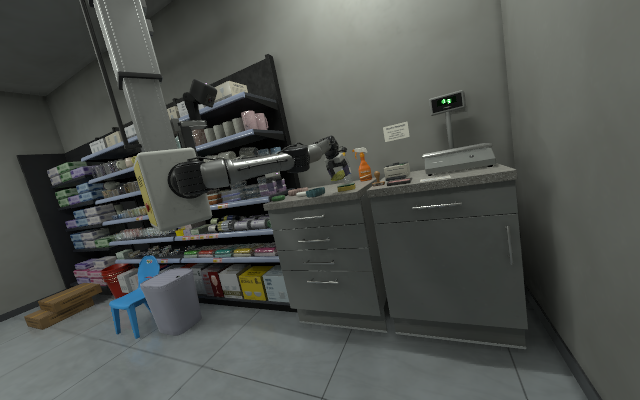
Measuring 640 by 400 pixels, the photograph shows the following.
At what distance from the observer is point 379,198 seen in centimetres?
122.5

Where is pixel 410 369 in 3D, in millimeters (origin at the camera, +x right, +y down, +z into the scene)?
(434, 813, 1174)

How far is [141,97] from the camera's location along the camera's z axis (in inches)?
34.53

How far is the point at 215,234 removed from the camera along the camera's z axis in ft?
6.364

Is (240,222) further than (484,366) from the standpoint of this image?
Yes

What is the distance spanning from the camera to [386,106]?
1634mm

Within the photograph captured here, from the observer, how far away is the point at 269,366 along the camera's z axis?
136.7cm

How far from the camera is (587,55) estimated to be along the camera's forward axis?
0.677 m

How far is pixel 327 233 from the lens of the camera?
54.67 inches

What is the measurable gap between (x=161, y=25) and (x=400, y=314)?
3.091 metres

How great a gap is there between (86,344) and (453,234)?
2.827m

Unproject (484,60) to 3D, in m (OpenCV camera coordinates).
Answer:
(0.925, -0.784, 1.376)

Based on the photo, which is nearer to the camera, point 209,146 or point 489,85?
point 489,85

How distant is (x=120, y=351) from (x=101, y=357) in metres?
0.122

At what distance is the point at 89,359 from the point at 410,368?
221.0cm

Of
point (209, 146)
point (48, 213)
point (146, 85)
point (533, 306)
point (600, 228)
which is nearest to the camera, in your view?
point (600, 228)

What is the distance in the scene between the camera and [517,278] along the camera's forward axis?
41.49 inches

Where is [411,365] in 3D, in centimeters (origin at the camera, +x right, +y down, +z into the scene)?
(44.6, 80.7, 119.4)

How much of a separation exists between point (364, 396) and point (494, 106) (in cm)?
165.1

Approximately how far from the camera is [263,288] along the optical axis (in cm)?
188.0

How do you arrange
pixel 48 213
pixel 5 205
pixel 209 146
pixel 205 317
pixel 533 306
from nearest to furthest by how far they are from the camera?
pixel 533 306 → pixel 209 146 → pixel 205 317 → pixel 5 205 → pixel 48 213

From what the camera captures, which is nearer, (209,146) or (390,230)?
(390,230)

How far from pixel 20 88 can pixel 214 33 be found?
3.030 m
